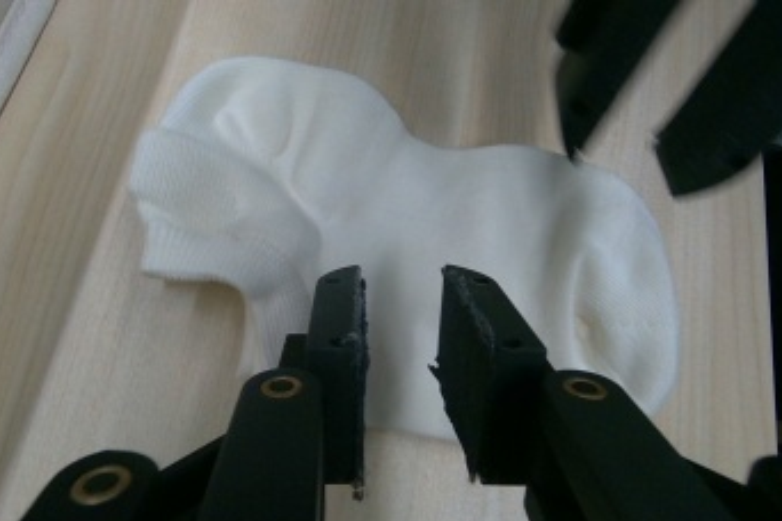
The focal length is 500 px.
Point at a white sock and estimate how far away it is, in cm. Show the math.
Position in the image: (289, 188)
Edge pixels: (135, 164), (676, 370)
Span in the image = √((676 − 135)² + (370 − 164)²) = 579 px
True span ≈ 16.1 cm
Depth = focal length × true span / span in the image = 500 × 16.1 / 579 = 13.9 cm
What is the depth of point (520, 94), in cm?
16.4
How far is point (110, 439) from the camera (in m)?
0.125
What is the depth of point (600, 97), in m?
0.093
